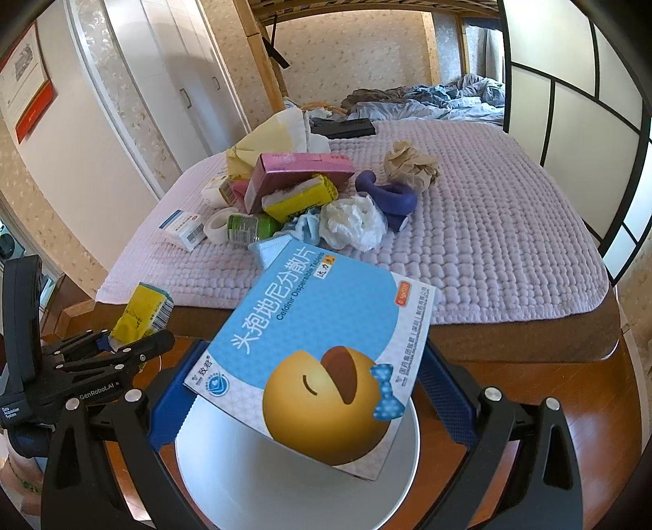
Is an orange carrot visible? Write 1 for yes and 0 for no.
0
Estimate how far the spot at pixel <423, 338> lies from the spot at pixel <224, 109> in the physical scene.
Approx. 229.9 centimetres.
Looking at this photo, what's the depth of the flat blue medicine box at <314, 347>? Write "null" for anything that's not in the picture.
Approx. 9.3 centimetres.
